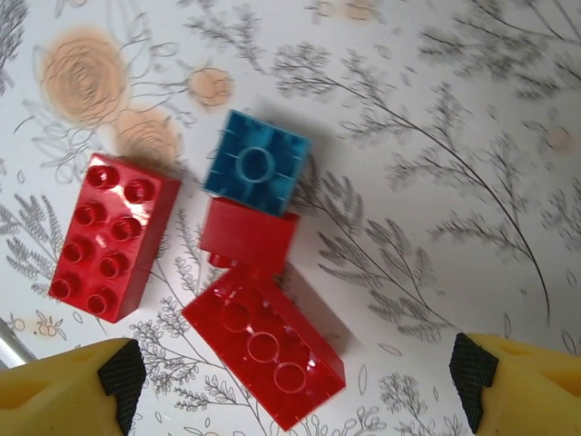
<question>If the photo is revealed on screen with an upward wipe, which of the long red brick @ (263, 359) or the red eight-stud brick @ (113, 236) shows up first?</question>
<answer>the long red brick</answer>
<question>Does the long red brick @ (263, 359) sit sideways between the red eight-stud brick @ (113, 236) and the image's left edge?</question>
<answer>no</answer>
<question>If this photo were mirrored left-to-right, would the red eight-stud brick @ (113, 236) then appear to the left of the long red brick @ (263, 359)?</question>
<answer>no</answer>
